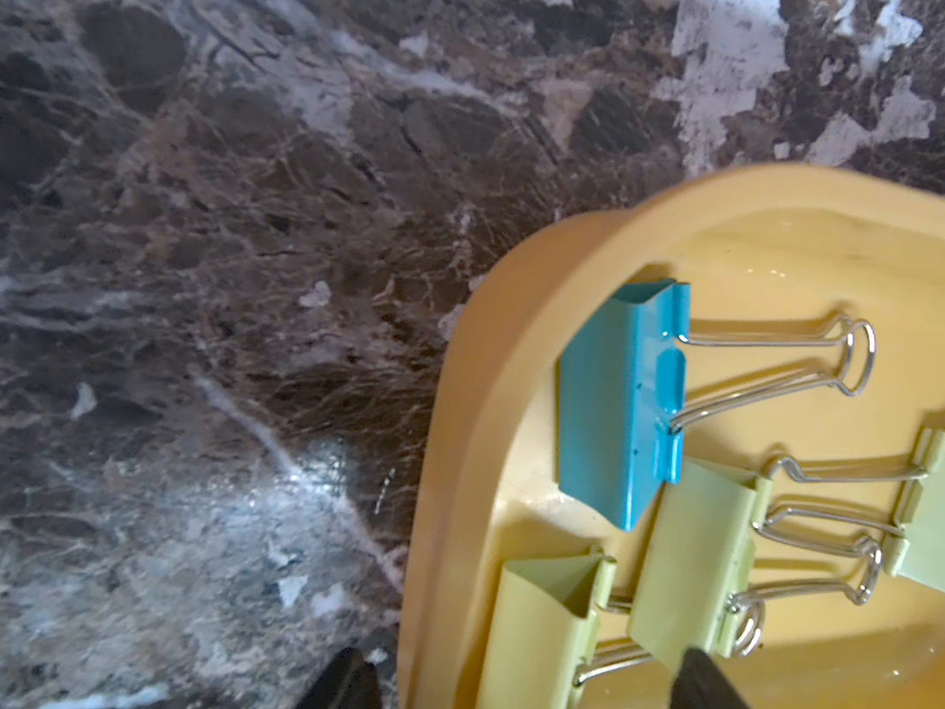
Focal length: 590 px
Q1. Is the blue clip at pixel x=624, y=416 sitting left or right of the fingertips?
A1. right

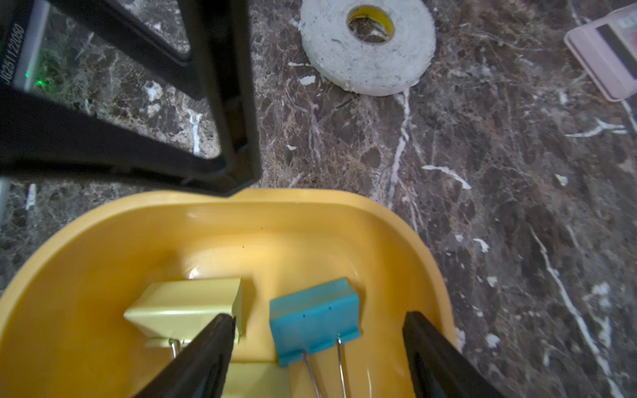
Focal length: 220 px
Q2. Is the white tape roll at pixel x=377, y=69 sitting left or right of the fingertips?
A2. right

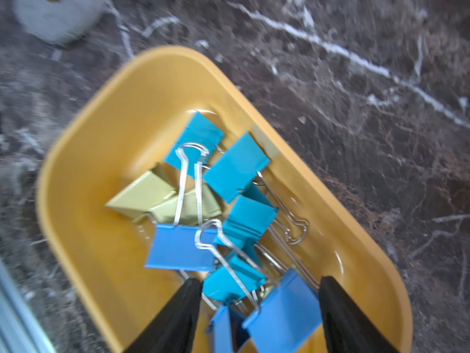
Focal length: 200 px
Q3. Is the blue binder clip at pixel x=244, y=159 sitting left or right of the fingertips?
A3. left

